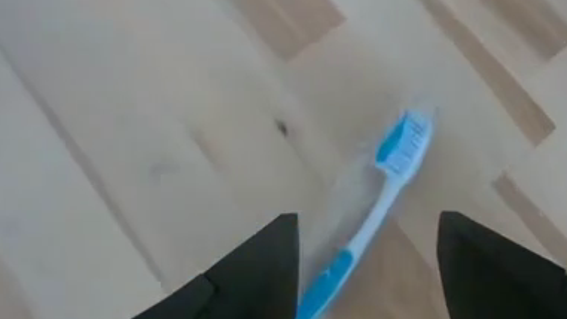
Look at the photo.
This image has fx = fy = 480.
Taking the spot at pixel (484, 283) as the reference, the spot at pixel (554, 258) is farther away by 12 cm.
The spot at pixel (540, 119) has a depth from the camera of 21 cm.
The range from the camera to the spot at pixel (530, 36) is 22 cm.
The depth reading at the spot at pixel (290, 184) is 20 cm.
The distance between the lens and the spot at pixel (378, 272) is 19 cm.
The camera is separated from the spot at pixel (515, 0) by 22 cm.
